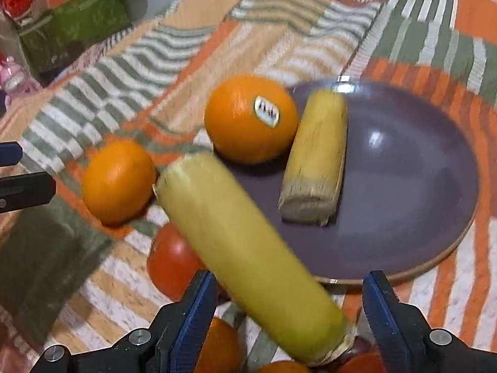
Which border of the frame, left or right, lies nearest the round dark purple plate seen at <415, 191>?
right
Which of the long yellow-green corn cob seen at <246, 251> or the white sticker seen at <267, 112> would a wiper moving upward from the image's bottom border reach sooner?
the long yellow-green corn cob
